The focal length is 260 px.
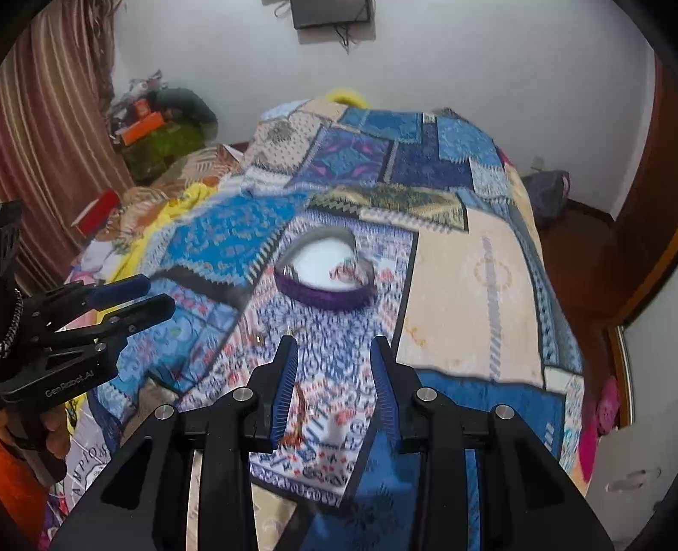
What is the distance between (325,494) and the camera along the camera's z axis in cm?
12.9

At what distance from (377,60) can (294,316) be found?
1.41m

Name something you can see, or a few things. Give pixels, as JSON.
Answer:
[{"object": "curtain", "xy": [48, 146]}]

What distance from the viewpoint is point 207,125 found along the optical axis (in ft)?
4.80

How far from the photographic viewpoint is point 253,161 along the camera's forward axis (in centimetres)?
58.4

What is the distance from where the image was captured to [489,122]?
3.687 ft

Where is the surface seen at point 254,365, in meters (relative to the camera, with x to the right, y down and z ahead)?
(-0.076, 0.082, 0.222)

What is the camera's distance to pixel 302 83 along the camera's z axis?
1203 millimetres

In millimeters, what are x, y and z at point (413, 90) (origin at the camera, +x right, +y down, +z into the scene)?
(405, -983, 1120)

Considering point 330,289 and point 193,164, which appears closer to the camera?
point 330,289

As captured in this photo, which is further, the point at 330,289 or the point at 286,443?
the point at 330,289

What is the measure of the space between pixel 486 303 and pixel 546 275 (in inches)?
5.99

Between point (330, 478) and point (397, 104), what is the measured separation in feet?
5.08

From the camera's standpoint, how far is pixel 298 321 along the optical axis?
254 millimetres

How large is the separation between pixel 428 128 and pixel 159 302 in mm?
784

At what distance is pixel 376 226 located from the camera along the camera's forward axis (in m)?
0.35

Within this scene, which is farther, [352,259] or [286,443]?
[352,259]

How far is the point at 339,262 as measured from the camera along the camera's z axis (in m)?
0.28
